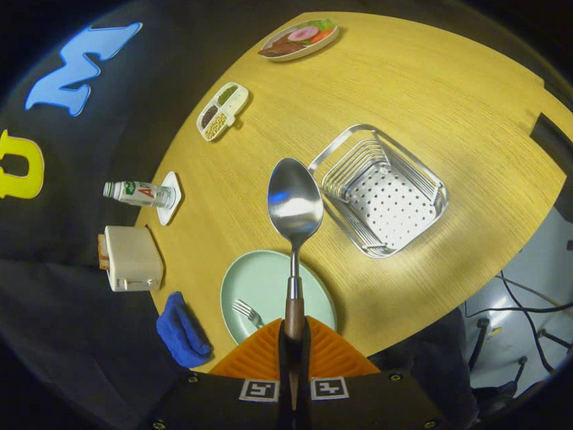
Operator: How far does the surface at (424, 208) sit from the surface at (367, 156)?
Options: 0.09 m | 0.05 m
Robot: 0.09 m
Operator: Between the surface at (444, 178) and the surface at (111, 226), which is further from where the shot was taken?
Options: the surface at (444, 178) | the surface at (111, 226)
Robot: the surface at (111, 226)
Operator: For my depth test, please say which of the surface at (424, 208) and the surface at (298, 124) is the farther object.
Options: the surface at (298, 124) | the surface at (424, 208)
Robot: the surface at (298, 124)
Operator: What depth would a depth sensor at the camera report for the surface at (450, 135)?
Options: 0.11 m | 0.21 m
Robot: 0.21 m
